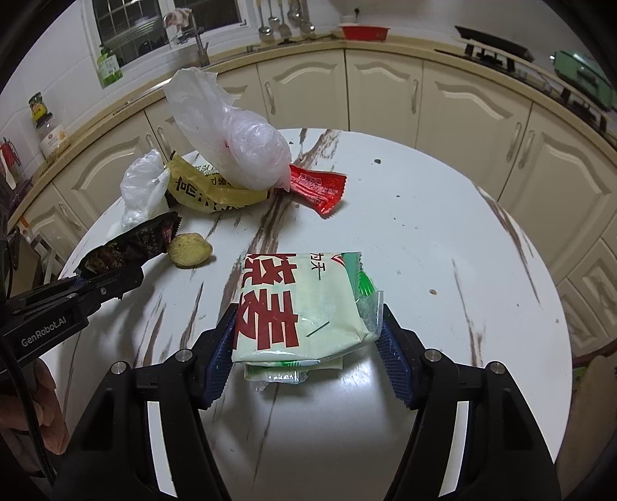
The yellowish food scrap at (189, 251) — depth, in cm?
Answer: 16.8 centimetres
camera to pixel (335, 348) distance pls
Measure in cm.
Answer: 9.0 centimetres
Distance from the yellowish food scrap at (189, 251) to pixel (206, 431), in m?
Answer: 0.129 metres
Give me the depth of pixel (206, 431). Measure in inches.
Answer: 3.9 inches
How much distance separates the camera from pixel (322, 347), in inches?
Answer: 3.6 inches
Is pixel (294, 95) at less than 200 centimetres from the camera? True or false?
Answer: true
